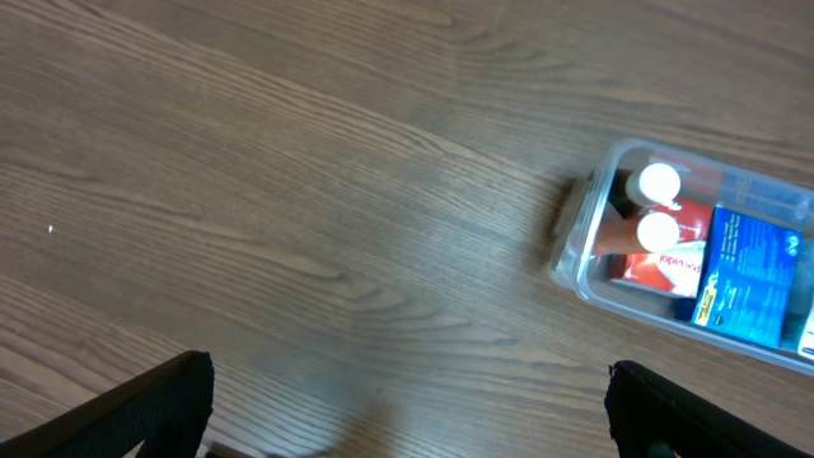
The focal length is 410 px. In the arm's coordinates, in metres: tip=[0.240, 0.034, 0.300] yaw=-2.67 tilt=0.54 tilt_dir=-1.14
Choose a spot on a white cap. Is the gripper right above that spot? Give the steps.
White cap: at (656, 229)
Where the gripper would land: (400, 290)
Error right in the picture ≈ 0.182 m
Error up in the picture ≈ 0.052 m
Picture right, in the arm's axes = (cos(yaw), sin(yaw)) = (cos(-2.67), sin(-2.67)) = (-0.891, -0.454)
Picture up, in the arm's axes = (-sin(yaw), cos(yaw)) = (0.454, -0.891)
Move = error right × picture right + error up × picture up = 0.182 × (-0.891, -0.454) + 0.052 × (0.454, -0.891) = (-0.139, -0.129) m
Goal = tip + move = (0.240, 0.034) + (-0.139, -0.129) = (0.101, -0.095) m
Distance to move = √((-0.139)² + (-0.129)²) = 0.190 m
Lined up (within 0.02 m)? 0.190 ≥ 0.02, so no
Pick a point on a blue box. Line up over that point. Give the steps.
Blue box: at (753, 247)
Where the gripper would land: (400, 290)
Error right in the picture ≈ 0.321 m
Error up in the picture ≈ 0.043 m
Picture right, in the arm's axes = (cos(yaw), sin(yaw)) = (cos(-2.67), sin(-2.67)) = (-0.891, -0.454)
Picture up, in the arm's axes = (-sin(yaw), cos(yaw)) = (0.454, -0.891)
Move = error right × picture right + error up × picture up = 0.321 × (-0.891, -0.454) + 0.043 × (0.454, -0.891) = (-0.266, -0.184) m
Goal = tip + move = (0.240, 0.034) + (-0.266, -0.184) = (-0.026, -0.150) m
Distance to move = √((-0.266)² + (-0.184)²) = 0.323 m
Already lined up (within 0.02 m)? 0.323 ≥ 0.02, so no
